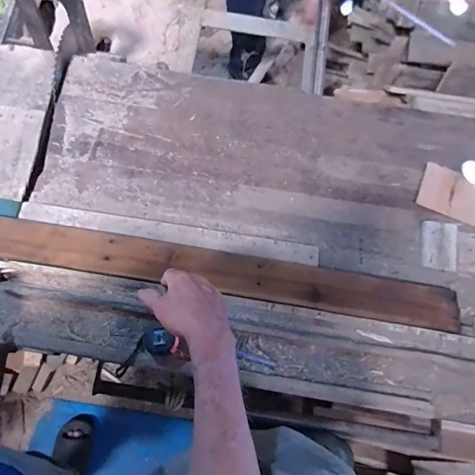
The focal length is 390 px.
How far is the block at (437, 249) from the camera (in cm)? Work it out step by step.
Edge pixels: (439, 222), (439, 270)
Real size ≈ 10.5 cm
Size in the image = 270 − 222 = 48 px
Depth = focal length × real size / size in the image = 390 × 10.5 / 48 = 85.3 cm
